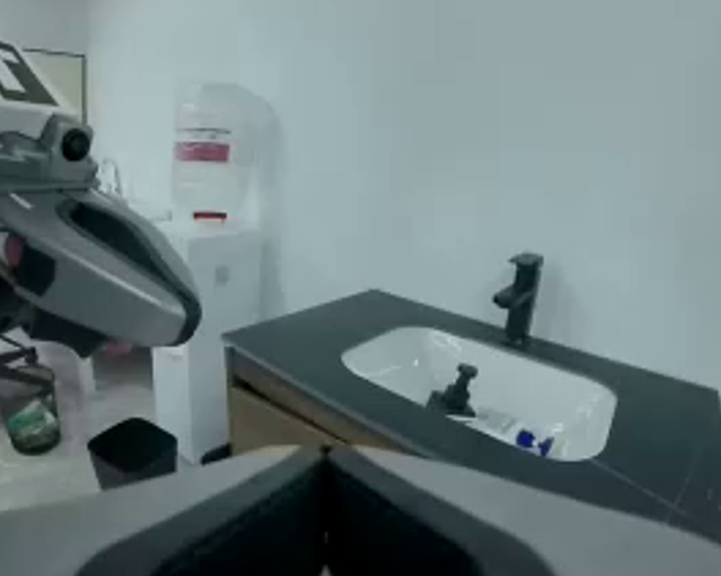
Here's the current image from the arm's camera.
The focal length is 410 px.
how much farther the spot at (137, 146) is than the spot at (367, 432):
4.4 feet.
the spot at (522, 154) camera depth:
2.6 feet.
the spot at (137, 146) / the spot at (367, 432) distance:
6.7 feet.
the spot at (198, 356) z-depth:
4.2 feet.
